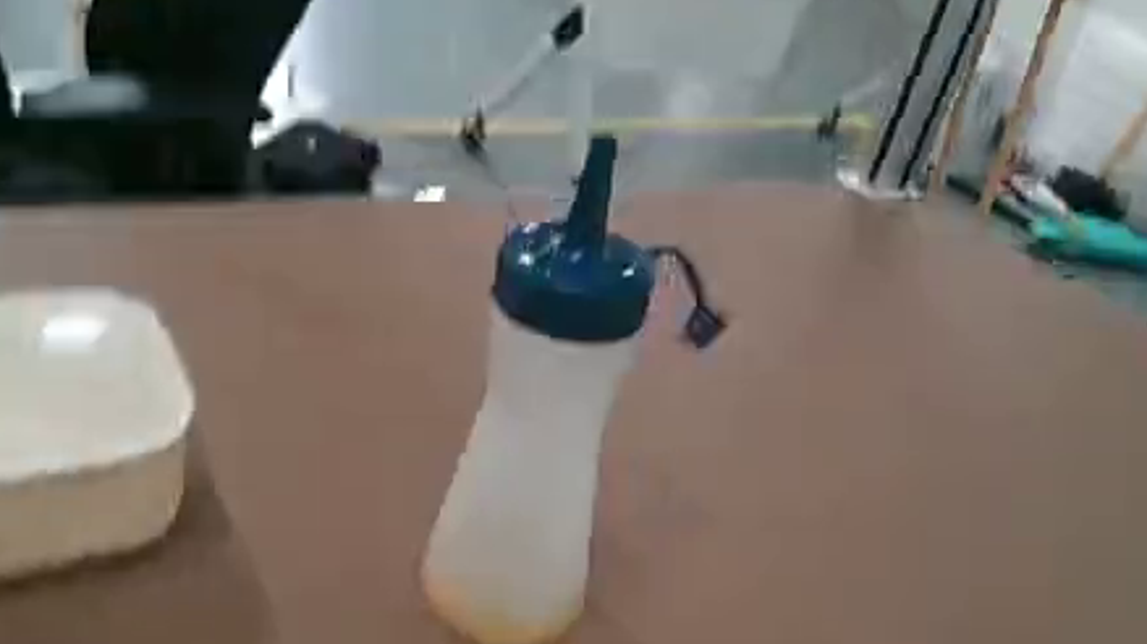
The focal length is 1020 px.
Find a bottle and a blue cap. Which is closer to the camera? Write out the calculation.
Bottle: pixel (504, 572), depth ≈ 39.6 cm
Blue cap: pixel (574, 281), depth ≈ 32.0 cm
Comparison: 32.0 < 39.6
Answer: blue cap
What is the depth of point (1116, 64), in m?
3.18
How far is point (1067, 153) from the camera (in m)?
3.36
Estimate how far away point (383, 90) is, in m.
3.08
